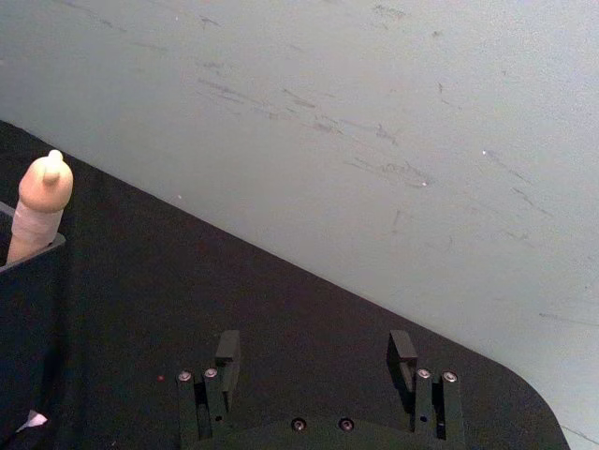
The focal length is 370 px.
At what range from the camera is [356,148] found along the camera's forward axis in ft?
1.273

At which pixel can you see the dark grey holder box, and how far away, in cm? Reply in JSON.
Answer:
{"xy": [28, 328], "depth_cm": 16.8}

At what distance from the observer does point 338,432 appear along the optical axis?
0.324ft

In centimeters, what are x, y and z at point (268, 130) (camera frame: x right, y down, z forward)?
(-3.2, -10.5, 40.8)

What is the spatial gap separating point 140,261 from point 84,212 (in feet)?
0.310

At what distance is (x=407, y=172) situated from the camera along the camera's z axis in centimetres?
38.2

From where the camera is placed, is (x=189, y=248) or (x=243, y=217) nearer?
(x=189, y=248)

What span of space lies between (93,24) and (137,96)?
9.1cm

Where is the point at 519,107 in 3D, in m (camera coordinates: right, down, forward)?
(0.204, -0.108, 0.334)

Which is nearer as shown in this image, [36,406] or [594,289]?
[36,406]

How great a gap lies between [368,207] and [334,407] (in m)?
0.207

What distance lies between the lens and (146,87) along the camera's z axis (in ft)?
1.415

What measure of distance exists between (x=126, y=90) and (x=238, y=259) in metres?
0.244

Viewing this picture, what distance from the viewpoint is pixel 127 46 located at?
42.0 cm

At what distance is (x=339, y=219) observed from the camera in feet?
1.381

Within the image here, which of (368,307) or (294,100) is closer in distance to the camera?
(294,100)

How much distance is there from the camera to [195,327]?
309 millimetres

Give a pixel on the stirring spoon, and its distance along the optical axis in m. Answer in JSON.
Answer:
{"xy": [37, 201], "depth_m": 0.139}

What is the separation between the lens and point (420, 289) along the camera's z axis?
0.424 m
